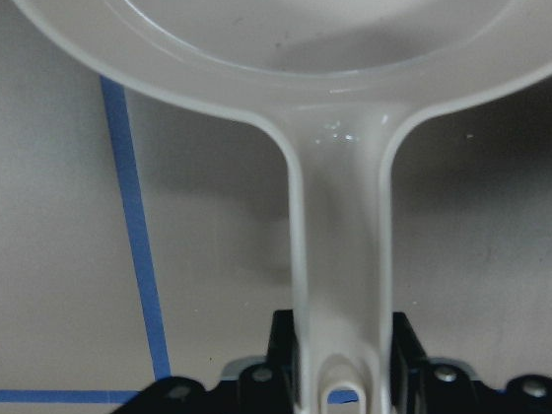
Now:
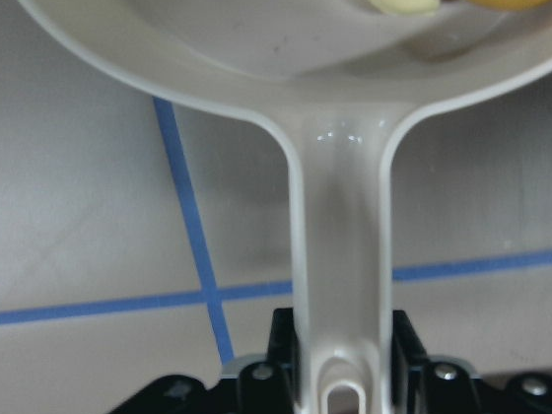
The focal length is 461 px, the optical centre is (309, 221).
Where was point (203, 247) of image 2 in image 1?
[163, 351]
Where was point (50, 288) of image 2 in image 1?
out of view
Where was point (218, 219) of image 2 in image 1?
[183, 326]
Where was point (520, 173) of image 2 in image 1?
[502, 319]
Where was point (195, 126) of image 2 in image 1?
[168, 235]
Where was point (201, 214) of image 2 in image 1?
[165, 320]
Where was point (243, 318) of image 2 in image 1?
out of view
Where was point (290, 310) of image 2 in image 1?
on the gripper
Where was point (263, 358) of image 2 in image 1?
on the gripper
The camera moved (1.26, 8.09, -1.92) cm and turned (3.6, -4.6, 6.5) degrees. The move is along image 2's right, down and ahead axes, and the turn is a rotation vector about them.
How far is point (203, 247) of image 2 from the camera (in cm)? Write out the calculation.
In image 1: (163, 351)
Lens distortion: small
Without the rotation = (163, 351) rotated by (-3.6, 4.6, -6.5) degrees = (217, 394)
Shift in y = 394 - 247 = 147 px
Pixels from centre = 394 - 221 = 173 px
Depth = (focal length * move down - pixels from centre * move ahead) / shift = (461 * 8.09 - 173 * (-1.92)) / 147 = (3729.49 - (-332.16)) / 147 = 4061.65 / 147 = 27.6 cm
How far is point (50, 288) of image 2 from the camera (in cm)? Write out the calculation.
In image 1: out of view, so can't triangulate
Depth ≈ 29.2 cm
